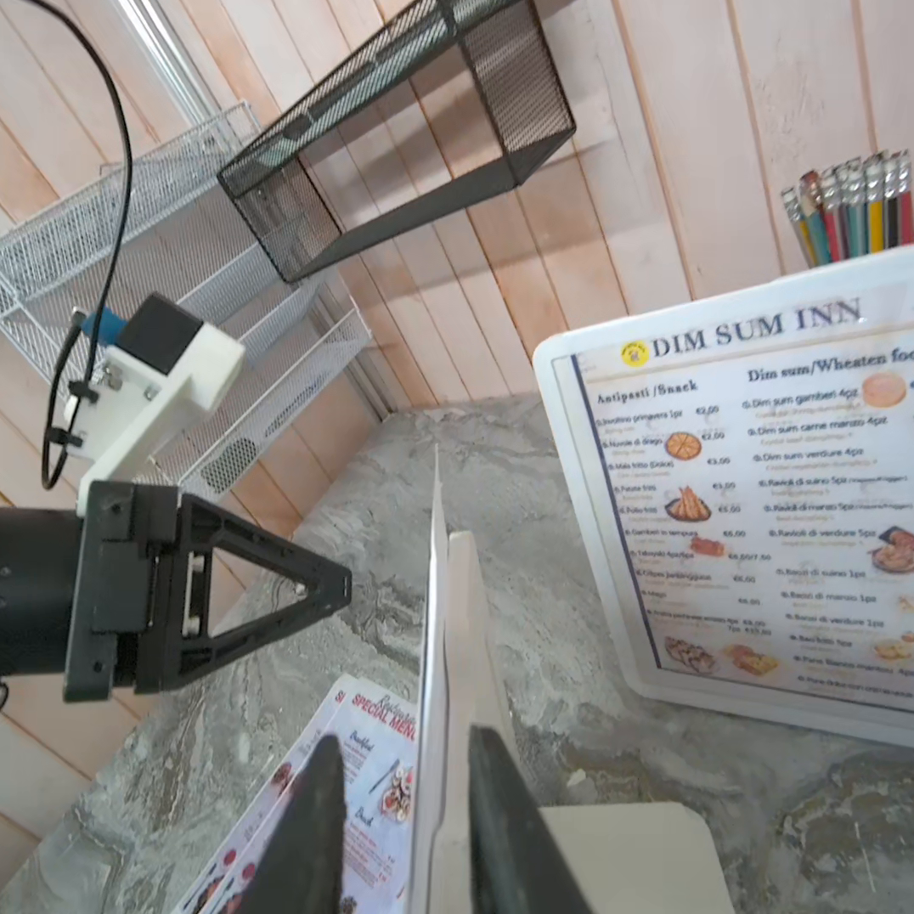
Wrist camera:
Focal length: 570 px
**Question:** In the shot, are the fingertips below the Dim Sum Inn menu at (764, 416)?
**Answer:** Yes.

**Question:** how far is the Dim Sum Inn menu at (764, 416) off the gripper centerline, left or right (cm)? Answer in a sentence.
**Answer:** Centering the tool tip on the Dim Sum Inn menu at (764, 416) calls for a sideways translation of 15.6 centimeters to the right.

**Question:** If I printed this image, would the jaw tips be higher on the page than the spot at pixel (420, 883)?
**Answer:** Yes.

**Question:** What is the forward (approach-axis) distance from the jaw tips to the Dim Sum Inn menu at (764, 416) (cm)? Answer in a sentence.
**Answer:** Measured along the approach axis, the fingertips are short of the Dim Sum Inn menu at (764, 416) by 17.1 centimeters.

